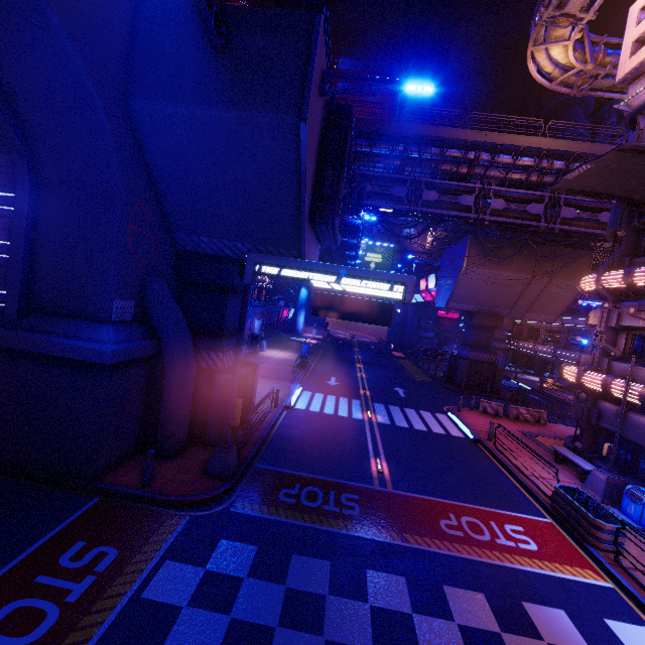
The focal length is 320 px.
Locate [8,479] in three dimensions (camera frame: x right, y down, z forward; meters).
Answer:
(-8.84, 4.41, 9.08)

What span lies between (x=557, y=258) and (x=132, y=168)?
1090 inches

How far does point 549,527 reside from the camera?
1067cm

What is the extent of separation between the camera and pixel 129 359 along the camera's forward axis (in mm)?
9531

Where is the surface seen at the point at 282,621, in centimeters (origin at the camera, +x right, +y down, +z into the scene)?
(-77, 580, 626)

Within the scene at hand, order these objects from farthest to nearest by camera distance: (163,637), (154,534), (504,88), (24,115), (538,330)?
(504,88) > (538,330) > (24,115) > (154,534) > (163,637)

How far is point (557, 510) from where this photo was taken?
36.6 ft

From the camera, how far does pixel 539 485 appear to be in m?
13.2

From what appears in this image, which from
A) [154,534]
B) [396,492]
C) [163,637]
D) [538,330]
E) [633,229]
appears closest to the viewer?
[163,637]

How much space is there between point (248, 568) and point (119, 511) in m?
3.89

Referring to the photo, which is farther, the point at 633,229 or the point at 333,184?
the point at 633,229

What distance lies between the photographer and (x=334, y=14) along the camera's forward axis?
69.5m

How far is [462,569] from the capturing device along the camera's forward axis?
27.1 ft

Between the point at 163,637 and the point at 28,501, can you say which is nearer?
the point at 163,637

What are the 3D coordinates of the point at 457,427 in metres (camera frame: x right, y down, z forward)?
(8.12, 6.35, 19.45)

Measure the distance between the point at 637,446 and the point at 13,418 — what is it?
891 inches

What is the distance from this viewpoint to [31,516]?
7.89 m

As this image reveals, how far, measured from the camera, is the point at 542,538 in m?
10.0

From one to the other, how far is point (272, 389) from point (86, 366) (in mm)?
8849

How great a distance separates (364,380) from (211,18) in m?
25.1

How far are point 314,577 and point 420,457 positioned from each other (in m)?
8.59

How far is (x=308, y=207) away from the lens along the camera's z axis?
10734mm

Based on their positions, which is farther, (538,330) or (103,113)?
(538,330)
